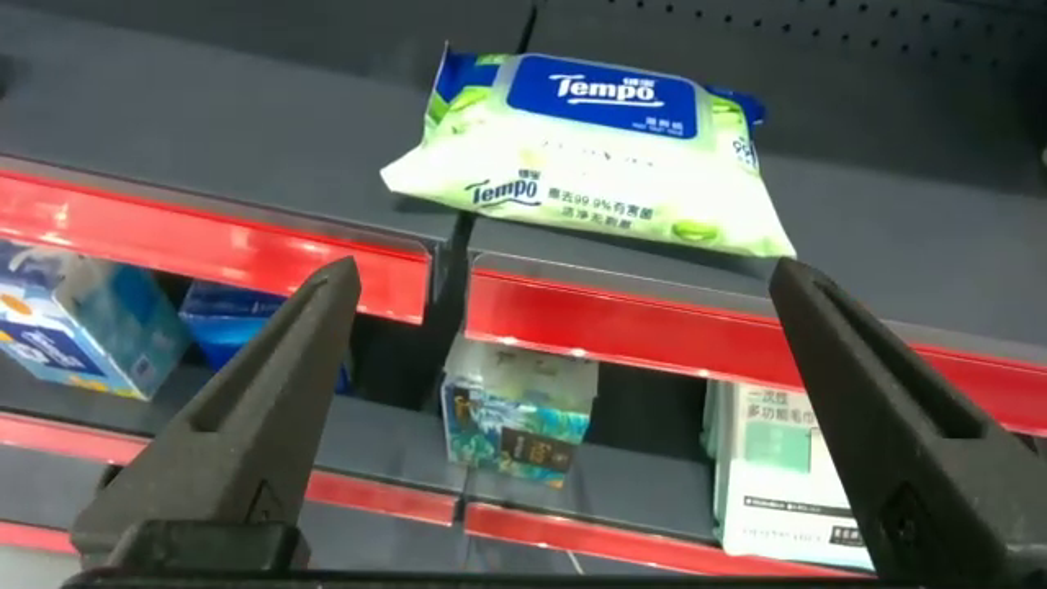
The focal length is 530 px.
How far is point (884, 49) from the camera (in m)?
0.431
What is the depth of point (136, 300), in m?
0.578
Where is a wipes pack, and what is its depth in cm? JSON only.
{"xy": [597, 148], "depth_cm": 25.4}
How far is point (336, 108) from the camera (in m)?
0.336
